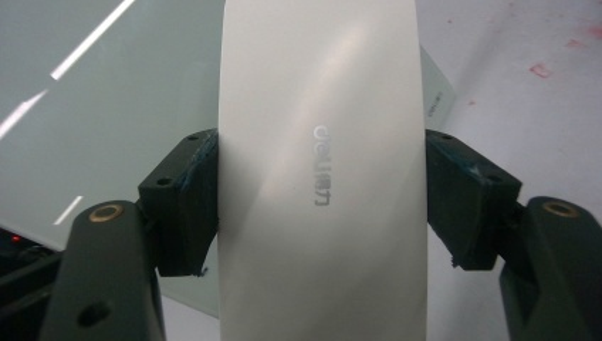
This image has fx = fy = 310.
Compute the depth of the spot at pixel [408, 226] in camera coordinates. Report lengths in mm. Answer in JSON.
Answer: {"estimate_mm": 92}
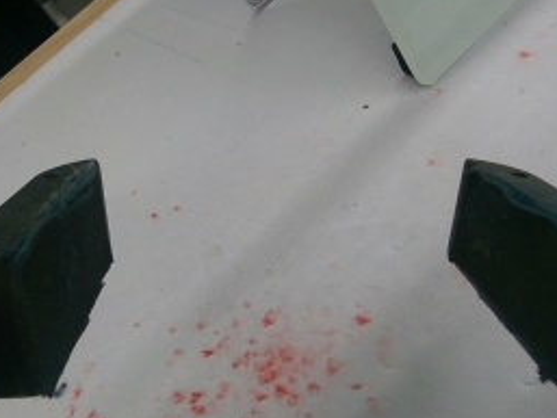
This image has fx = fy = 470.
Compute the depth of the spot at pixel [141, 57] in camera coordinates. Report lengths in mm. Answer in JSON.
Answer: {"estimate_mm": 317}
